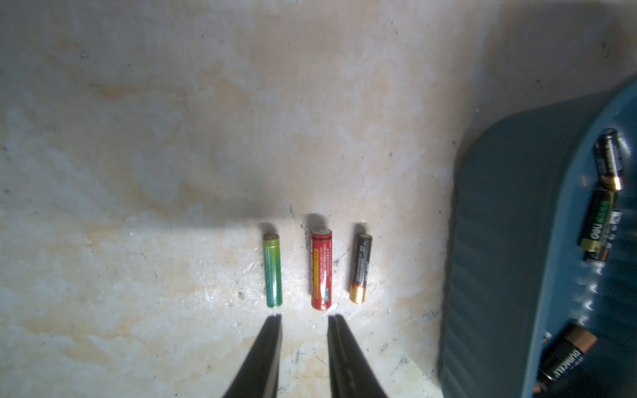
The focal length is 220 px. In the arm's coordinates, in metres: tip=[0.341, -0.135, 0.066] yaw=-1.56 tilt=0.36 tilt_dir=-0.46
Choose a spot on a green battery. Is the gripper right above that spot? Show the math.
Green battery: pixel (272, 272)
Spot straight below the gripper: (297, 269)
Gap right in the picture ≈ -0.016 m
Gap up in the picture ≈ 0.004 m
Picture right, in the arm's axes = (cos(yaw), sin(yaw)) = (cos(-1.56), sin(-1.56)) = (0.011, -1.000)
Picture up, in the arm's axes = (-sin(yaw), cos(yaw)) = (1.000, 0.011)
Move = gap right × picture right + gap up × picture up = -0.016 × (0.011, -1.000) + 0.004 × (1.000, 0.011) = (0.004, 0.016) m
Target = tip + move = (0.341, -0.135) + (0.004, 0.016) = (0.345, -0.119) m
Length of the move = √(0.004² + 0.016²) = 0.016 m
Lined up (within 0.02 m)? 0.016 < 0.02, so yes
